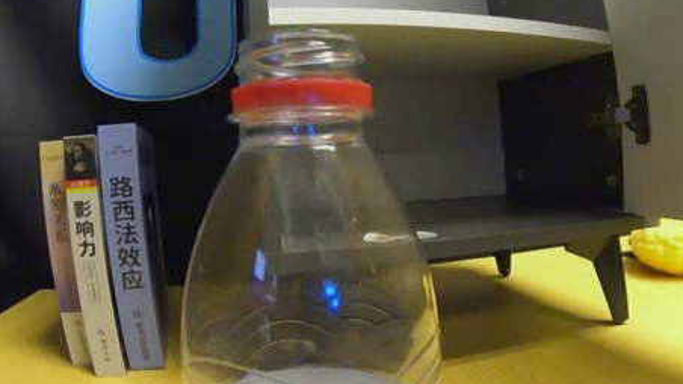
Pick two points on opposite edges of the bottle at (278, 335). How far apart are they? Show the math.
True span ≈ 5.8 cm
Endpoints: (182, 340), (437, 327)
Span in pixels = √((437 - 182)² + (340 - 327)²) = 255 px
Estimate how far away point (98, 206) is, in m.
0.41
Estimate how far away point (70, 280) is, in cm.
44.0
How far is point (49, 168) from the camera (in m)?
0.42
